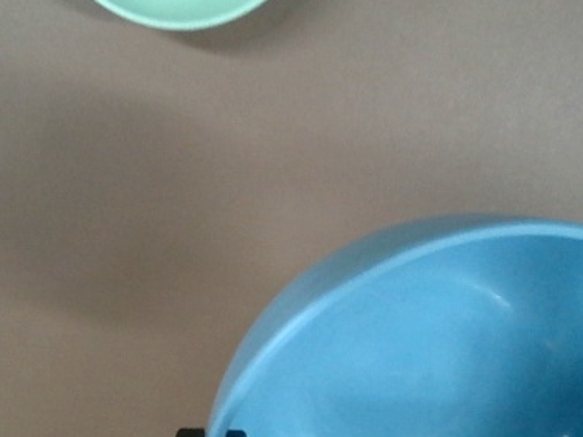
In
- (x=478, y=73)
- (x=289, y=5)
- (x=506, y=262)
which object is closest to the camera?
(x=506, y=262)

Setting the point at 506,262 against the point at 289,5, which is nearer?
the point at 506,262

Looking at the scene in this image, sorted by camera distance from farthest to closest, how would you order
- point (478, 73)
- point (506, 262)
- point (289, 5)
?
point (478, 73)
point (289, 5)
point (506, 262)

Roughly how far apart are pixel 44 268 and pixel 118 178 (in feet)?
0.249

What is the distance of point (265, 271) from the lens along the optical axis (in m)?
0.382

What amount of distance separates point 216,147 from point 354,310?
0.204m

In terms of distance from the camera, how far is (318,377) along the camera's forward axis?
0.182 m

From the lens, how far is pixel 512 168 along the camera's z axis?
0.382 meters

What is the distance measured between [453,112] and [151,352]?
0.795 feet

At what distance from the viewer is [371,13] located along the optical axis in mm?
348

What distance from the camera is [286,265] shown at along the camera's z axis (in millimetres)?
382

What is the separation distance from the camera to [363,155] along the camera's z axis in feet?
1.211

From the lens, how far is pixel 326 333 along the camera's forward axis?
17.8 centimetres

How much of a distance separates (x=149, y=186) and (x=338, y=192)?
0.115m

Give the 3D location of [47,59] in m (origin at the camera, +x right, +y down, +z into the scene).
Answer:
(-0.138, -0.089, 0.334)

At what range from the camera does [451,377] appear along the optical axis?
0.190 meters

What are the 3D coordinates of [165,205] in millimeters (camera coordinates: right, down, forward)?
(-77, -8, 364)

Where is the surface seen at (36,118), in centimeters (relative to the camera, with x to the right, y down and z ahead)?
(-14.8, -5.8, 34.2)

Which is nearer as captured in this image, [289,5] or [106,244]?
[289,5]

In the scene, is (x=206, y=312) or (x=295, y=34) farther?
(x=206, y=312)

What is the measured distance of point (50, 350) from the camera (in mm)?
380

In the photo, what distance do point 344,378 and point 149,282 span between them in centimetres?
21.9

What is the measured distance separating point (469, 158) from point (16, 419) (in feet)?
1.127
